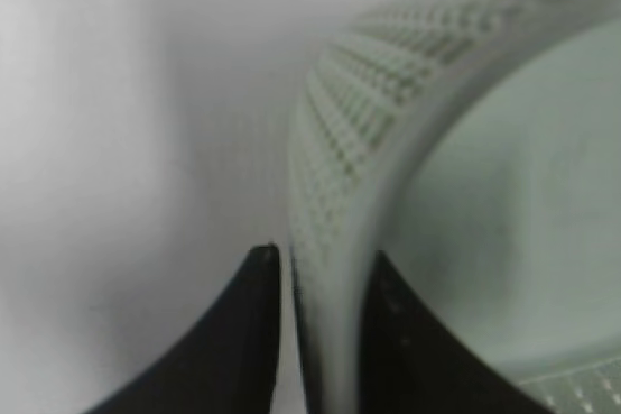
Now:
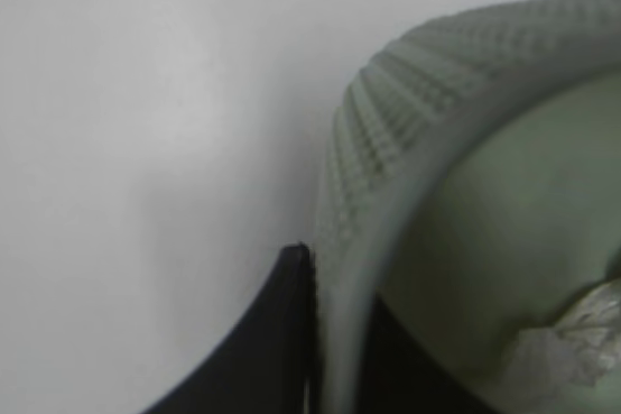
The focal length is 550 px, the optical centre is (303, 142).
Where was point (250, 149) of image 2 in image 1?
[141, 33]
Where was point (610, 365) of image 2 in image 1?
out of view
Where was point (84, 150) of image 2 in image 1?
out of view
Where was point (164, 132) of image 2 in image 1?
out of view
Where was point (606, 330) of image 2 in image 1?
out of view
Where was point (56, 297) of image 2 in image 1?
out of view
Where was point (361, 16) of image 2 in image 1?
out of view
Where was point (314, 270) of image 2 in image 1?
on the gripper
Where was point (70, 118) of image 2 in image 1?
out of view
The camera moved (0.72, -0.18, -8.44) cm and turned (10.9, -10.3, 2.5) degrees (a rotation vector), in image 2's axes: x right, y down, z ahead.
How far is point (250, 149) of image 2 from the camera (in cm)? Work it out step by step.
In image 1: (141, 33)
Lens distortion: small
With the camera's turn undone = (141, 33) rotated by (-10.9, 10.3, -2.5) degrees = (244, 146)
Disparity in x = 244 − 250 = -6 px, too small to triangulate
Depth by eye ≈ 20.3 cm
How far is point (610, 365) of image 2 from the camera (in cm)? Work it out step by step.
In image 1: out of view, so can't triangulate
Depth by eye ≈ 16.7 cm
